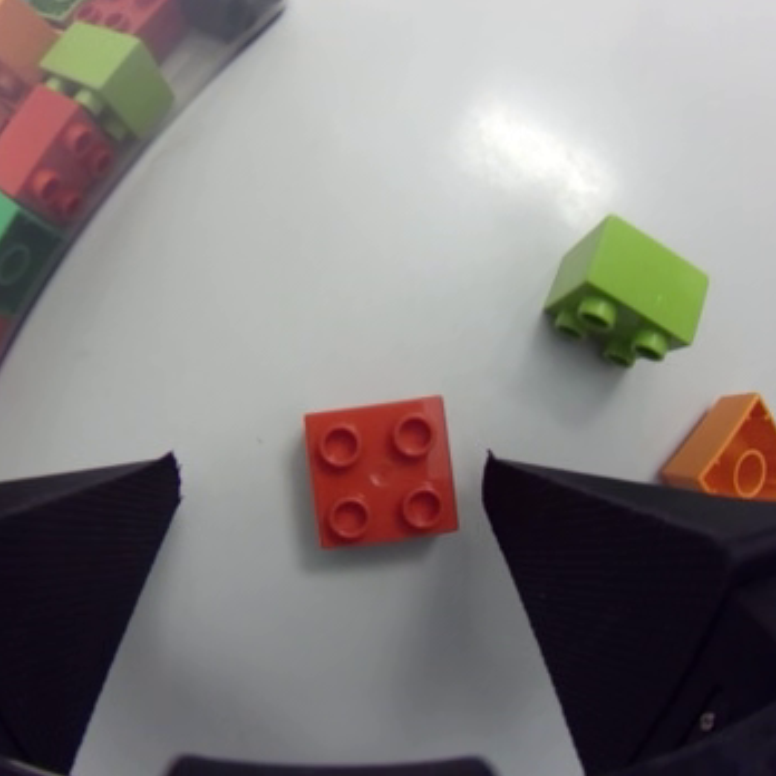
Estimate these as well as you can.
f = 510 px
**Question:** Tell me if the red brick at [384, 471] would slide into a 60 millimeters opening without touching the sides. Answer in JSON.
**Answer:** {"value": true}

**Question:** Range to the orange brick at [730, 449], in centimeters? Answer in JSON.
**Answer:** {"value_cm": 10.4}

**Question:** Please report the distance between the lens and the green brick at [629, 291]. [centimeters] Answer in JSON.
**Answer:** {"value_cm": 9.8}

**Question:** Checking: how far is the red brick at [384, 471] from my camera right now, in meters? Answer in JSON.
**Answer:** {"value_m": 0.109}

